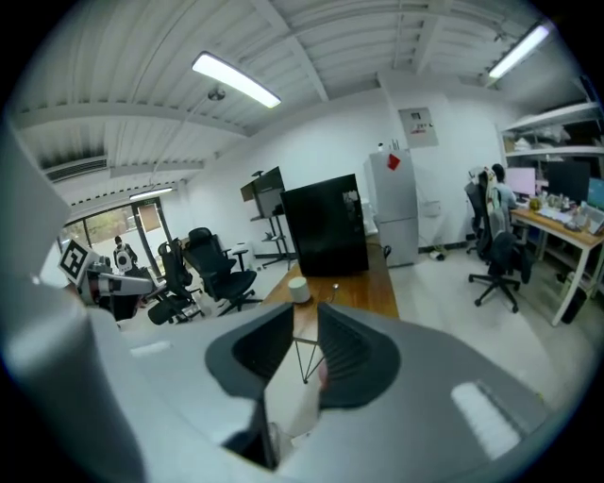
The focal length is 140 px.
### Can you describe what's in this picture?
A wide-angle view from a robot's gripper shows a white-walled office or workshop with a wooden table, a dark screen, black office chairs, a fridge and a cluttered desk.

### What's the distance between the container at 298,291 and the spot at pixel 297,140 in feet?
roughly 8.2 ft

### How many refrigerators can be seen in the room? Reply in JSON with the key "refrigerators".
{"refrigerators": 1}

### What's the depth of the container at 298,291 in this frame in feet?
roughly 1.9 ft

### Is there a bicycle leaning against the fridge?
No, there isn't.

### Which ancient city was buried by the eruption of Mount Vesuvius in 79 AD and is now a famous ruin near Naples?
Pompeii

